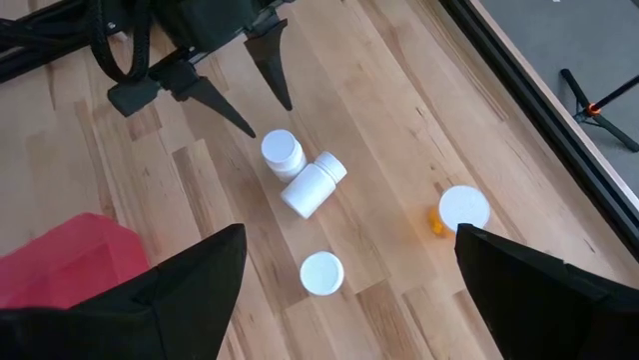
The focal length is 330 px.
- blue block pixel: no blue block in view
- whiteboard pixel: not found
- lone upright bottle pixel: (321, 272)
